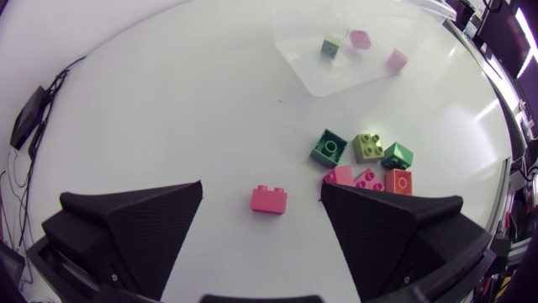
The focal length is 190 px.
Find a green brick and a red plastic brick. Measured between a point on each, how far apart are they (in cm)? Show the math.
Green brick: pixel (329, 147), depth ≈ 20.5 cm
Red plastic brick: pixel (267, 201), depth ≈ 16.3 cm
Offset in the image plane ≈ 8.5 cm
Depth offset = 20.5 - 16.3 = 4.2 cm
Total distance = sqrt(offset in the image plane^2 + depth offset^2) = sqrt(8.5^2 + 4.2^2) = 9.5 cm
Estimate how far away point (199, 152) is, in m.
0.218
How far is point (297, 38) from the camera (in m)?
0.310
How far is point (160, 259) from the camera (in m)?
0.057
